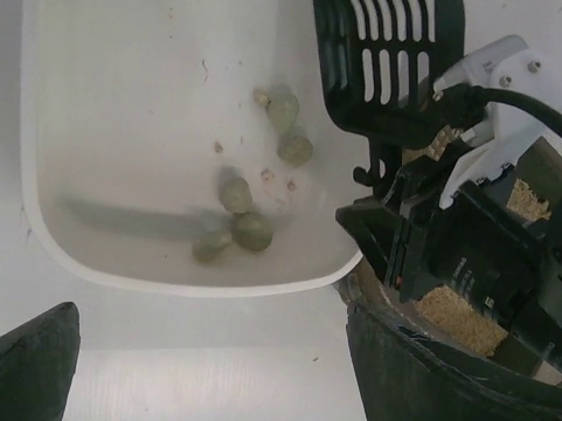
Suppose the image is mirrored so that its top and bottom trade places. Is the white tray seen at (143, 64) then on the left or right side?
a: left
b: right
a
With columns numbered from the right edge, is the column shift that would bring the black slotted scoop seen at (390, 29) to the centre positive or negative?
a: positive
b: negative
a
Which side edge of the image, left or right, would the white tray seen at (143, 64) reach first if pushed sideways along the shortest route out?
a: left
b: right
a
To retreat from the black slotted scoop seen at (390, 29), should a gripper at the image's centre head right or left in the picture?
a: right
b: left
b
